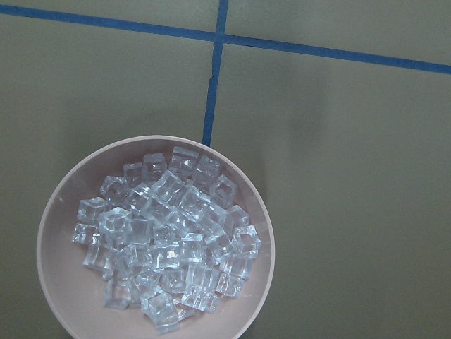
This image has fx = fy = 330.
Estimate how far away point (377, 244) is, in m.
0.380
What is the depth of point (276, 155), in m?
0.373
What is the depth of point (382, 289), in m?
0.381
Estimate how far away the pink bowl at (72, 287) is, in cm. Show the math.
True size ≈ 19.8 cm
Edge pixels: (37, 237), (273, 237)
Size in pixels = 273 − 37 = 236 px
Distance from the camera = focal length × true size / size in pixels = 330 × 19.8 / 236 = 27.7 cm
